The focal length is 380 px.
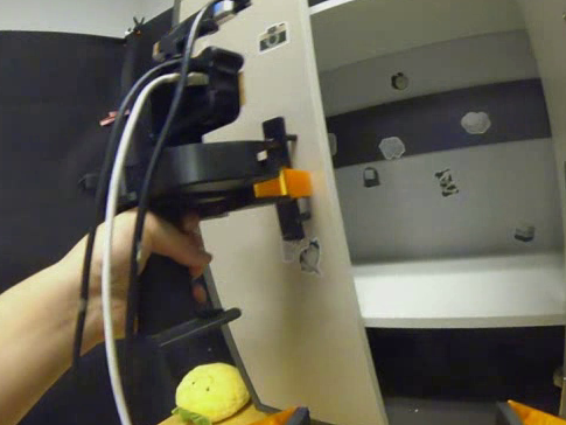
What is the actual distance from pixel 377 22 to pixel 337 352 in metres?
0.522

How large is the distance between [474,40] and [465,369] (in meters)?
0.663

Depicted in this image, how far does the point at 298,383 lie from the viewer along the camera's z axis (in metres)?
0.483

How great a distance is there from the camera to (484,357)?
56.0cm

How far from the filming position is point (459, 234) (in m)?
0.589

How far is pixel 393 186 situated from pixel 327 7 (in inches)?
14.81

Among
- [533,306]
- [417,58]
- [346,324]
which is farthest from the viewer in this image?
[417,58]

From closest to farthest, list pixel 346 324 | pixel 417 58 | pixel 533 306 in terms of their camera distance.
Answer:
pixel 533 306, pixel 346 324, pixel 417 58

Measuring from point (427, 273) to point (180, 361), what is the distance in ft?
3.157

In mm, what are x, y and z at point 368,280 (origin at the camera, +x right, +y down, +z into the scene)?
(138, 127, 589)

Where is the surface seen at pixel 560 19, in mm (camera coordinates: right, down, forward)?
(109, -103, 109)

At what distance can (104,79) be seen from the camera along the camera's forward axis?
105.9 centimetres

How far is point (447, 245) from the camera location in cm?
60.7

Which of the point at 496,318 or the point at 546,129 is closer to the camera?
the point at 496,318

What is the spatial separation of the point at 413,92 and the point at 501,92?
0.153 meters

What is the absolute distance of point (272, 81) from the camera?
0.391 m

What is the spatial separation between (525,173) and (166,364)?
49.06 inches

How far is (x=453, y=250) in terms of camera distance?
23.67 inches

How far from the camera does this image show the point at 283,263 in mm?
437

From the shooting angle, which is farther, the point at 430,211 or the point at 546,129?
the point at 430,211

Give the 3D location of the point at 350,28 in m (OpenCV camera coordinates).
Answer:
(0.079, -0.314, 0.494)

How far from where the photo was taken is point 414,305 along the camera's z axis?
43.7cm

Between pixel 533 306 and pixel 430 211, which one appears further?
pixel 430 211
